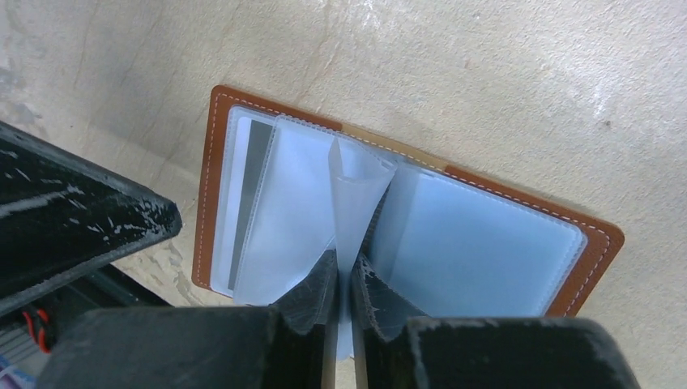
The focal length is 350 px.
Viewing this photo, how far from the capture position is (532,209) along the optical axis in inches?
4.84

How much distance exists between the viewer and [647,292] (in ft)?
0.397

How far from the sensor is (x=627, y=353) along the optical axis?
0.425ft

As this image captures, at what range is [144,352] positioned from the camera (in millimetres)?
31

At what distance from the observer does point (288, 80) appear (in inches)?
5.50

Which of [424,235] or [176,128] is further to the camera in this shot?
[176,128]

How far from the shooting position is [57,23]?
168 mm

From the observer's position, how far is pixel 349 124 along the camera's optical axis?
137 mm

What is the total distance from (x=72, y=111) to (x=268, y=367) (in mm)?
215

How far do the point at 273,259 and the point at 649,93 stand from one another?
149 mm

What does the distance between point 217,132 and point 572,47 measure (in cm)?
13.6

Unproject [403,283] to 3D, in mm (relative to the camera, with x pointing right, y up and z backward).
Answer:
(22, -34, -144)

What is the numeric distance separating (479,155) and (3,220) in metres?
0.142

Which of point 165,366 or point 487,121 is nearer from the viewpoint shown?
point 165,366

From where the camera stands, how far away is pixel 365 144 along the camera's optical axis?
13.5 centimetres

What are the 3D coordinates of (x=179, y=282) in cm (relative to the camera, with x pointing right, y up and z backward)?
(-9.6, -4.7, -19.7)

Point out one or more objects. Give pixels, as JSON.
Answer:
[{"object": "lifted clear sleeve", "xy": [354, 195]}]

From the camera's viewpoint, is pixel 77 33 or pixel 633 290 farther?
pixel 77 33
